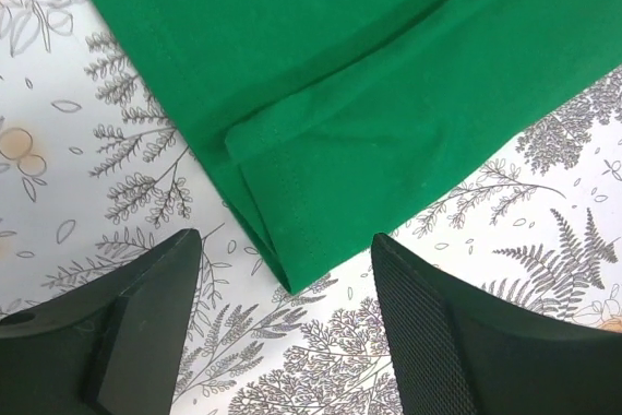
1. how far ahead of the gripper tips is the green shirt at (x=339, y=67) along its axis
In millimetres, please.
Roughly 82 mm.
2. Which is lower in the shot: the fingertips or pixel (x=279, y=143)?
The fingertips.
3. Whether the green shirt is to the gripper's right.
Yes.
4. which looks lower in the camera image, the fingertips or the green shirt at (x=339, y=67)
The fingertips.
